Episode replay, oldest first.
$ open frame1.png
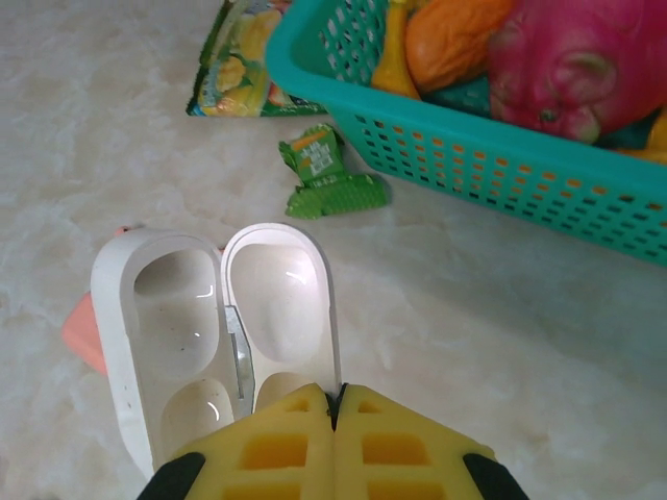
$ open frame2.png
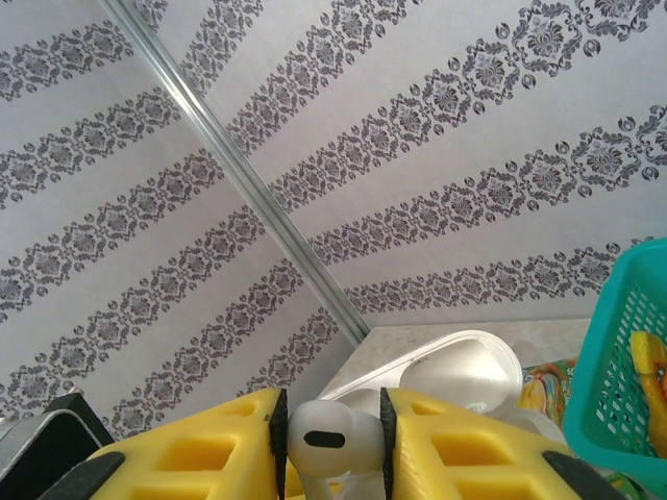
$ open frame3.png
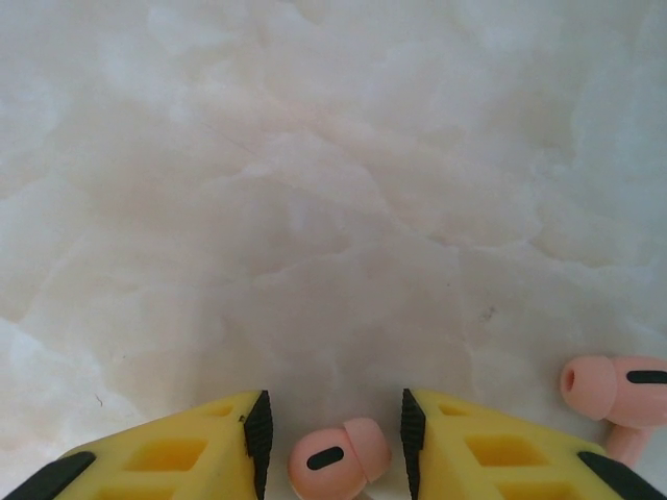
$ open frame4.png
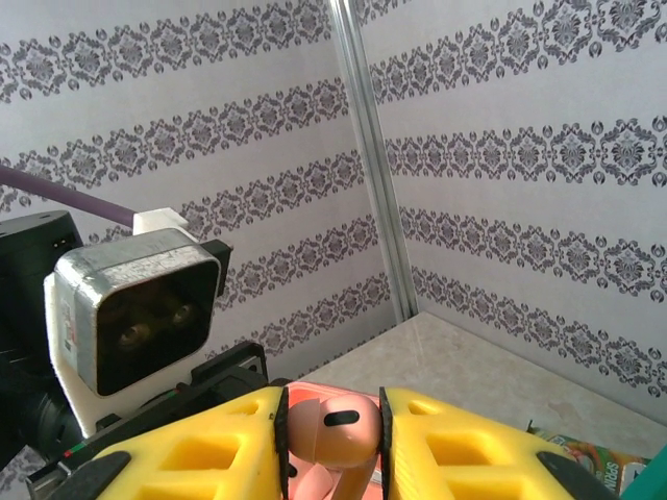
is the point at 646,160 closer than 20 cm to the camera No.
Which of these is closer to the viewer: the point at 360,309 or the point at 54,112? The nearer one is the point at 54,112.
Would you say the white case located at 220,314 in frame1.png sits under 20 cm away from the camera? Yes.
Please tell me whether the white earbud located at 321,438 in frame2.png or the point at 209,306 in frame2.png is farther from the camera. The point at 209,306 in frame2.png is the more distant one.
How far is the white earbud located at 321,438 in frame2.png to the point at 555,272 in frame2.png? ~53.0 cm
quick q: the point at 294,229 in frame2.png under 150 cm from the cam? Yes.
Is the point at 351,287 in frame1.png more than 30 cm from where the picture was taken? No.
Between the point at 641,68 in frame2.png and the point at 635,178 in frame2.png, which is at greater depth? the point at 635,178 in frame2.png
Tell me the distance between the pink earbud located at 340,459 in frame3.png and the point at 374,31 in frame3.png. Straight line: 9.6 cm.
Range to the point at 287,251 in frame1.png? 8.5 cm or so.
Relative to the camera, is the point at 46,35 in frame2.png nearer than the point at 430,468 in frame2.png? No.
